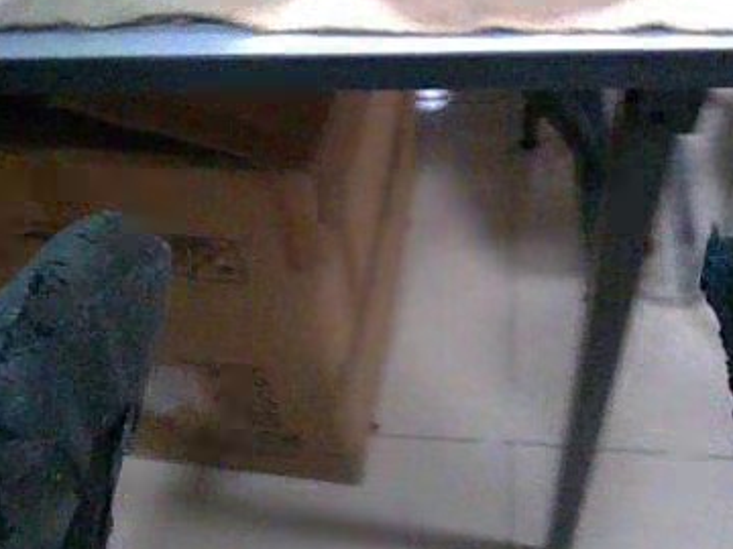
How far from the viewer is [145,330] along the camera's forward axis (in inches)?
3.63

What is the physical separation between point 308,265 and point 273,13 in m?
0.327

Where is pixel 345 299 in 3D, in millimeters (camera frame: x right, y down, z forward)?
(-17, 20, 672)

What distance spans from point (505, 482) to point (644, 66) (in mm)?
685

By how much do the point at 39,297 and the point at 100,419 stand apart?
0.046ft

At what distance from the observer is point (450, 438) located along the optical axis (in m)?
0.885

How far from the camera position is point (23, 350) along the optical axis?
7.0cm

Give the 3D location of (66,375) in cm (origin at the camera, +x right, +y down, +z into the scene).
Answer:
(-2.7, 0.9, 7.5)

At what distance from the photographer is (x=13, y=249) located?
62.7 cm

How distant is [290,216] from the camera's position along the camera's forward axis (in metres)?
0.538

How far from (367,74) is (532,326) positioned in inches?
28.03

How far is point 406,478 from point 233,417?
0.643 feet

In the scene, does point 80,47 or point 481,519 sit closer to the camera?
point 80,47

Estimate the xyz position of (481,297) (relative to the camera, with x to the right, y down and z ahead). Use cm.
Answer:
(13.2, 2.6, 94.8)

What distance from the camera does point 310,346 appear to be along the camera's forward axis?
675 millimetres

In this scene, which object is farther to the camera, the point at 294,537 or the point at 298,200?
the point at 294,537

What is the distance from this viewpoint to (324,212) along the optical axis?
1.816ft

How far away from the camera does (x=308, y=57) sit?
24.5 centimetres

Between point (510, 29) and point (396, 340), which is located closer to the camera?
point (510, 29)

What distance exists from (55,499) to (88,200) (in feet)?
1.692

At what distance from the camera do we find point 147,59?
0.829 ft

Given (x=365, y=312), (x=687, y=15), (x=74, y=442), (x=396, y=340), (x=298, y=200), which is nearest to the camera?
(x=74, y=442)

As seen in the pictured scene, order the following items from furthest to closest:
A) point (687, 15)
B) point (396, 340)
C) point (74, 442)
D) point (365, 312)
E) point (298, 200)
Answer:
point (396, 340) → point (365, 312) → point (298, 200) → point (687, 15) → point (74, 442)
